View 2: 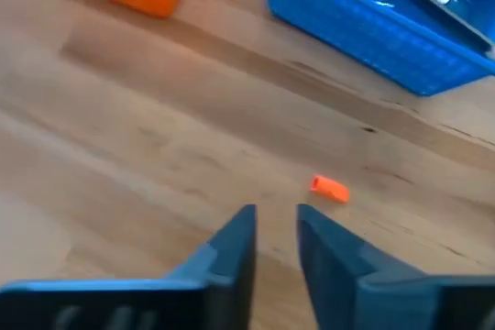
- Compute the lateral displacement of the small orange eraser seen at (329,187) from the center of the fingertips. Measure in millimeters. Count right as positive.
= 35
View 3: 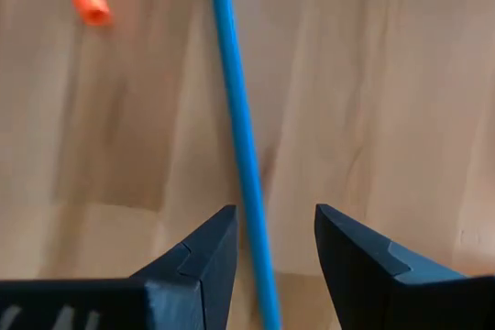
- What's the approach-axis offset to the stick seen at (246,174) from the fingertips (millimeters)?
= 17
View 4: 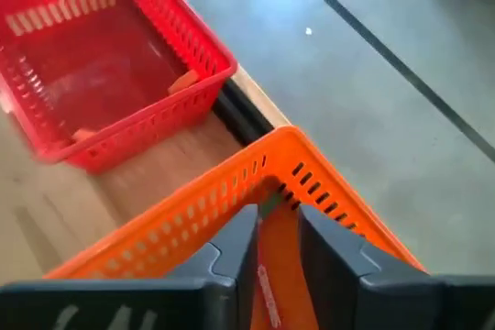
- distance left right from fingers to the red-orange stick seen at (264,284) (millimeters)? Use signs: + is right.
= -4
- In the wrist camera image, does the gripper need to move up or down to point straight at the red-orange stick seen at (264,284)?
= down
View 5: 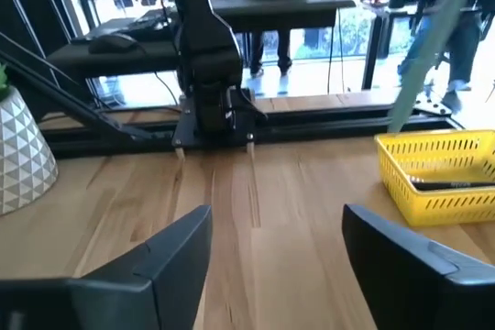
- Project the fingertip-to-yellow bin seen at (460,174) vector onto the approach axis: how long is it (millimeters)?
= 253
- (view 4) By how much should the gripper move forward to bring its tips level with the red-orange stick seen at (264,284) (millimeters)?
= 44
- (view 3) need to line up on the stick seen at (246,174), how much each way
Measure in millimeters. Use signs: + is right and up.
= [-13, 10]
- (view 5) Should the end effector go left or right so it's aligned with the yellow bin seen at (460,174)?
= right
